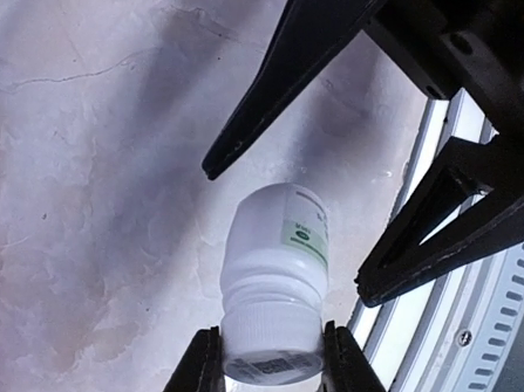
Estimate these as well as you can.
Quick one: is the small white bottle @ <273, 275> under 0.06 meters wide? Answer in JSON.
Answer:
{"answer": true}
Next, the distance between the white cap @ <271, 338> and the small white bottle @ <273, 275>. [meters] Answer in JSON.
Answer:
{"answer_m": 0.017}
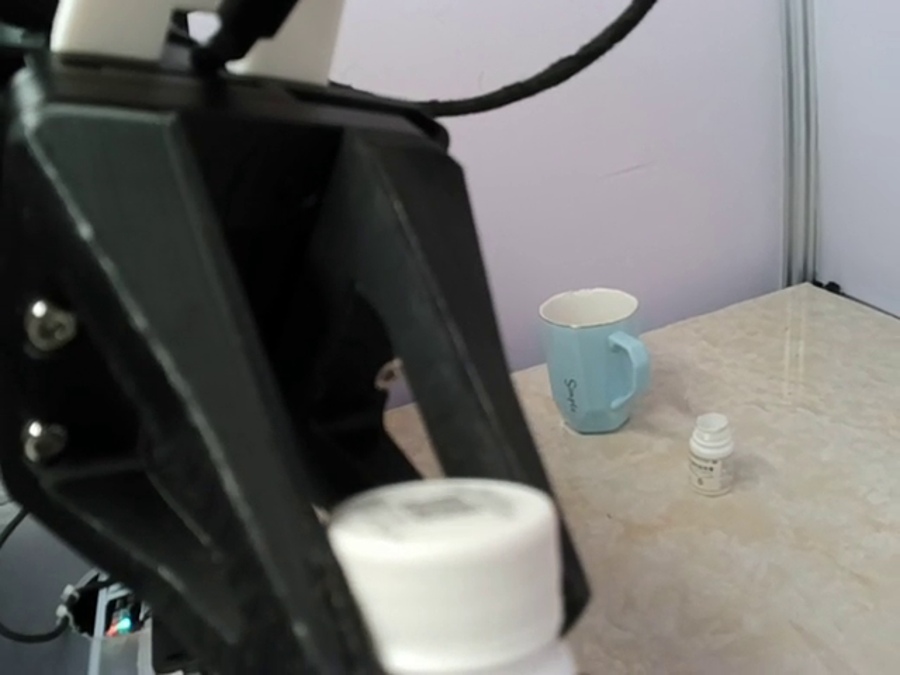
Next, the distance between the small white bottle @ <710, 442> and the white round cap @ <452, 563>. [meters] Answer in JSON.
Answer:
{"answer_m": 0.483}
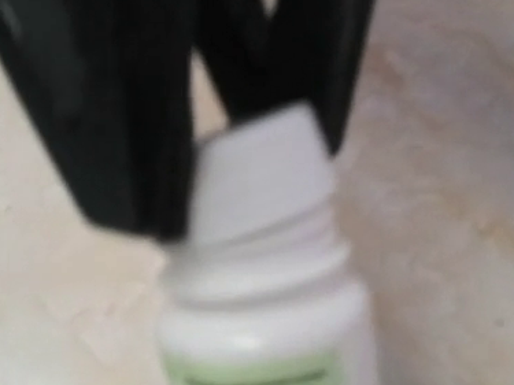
Next, the distance between the white round cap @ <265, 171> and the small white bottle @ <267, 340>. [meters] Answer in JSON.
Answer:
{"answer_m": 0.019}
